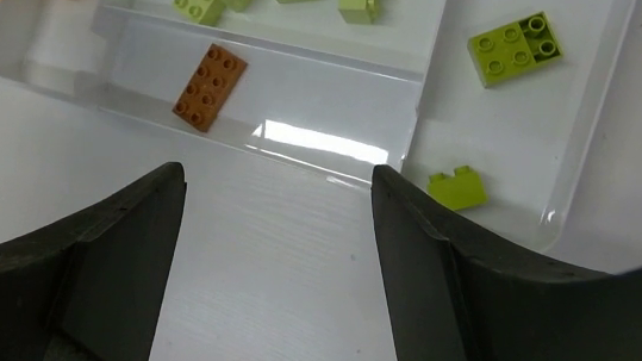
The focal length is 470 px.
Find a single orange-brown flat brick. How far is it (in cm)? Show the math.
Position in the image: (210, 85)
Endpoints: (188, 123), (230, 52)
Apparent span = sqrt((230 - 188)**2 + (123 - 52)**2) = 82 px
Physical span ~ 6.3 cm
Depth = focal length * physical span / apparent span = 470 * 6.3 / 82 = 36.1 cm
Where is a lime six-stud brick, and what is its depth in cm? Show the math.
Position in the image: (512, 49)
Endpoints: (475, 65), (552, 33)
Apparent span = sqrt((552 - 475)**2 + (65 - 33)**2) = 83 px
Physical span ~ 5.0 cm
Depth = focal length * physical span / apparent span = 470 * 5.0 / 83 = 28.3 cm
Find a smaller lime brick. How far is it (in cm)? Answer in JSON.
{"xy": [459, 187], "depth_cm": 27.9}
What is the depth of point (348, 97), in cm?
33.7
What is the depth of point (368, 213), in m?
0.326
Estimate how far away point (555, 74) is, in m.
0.299
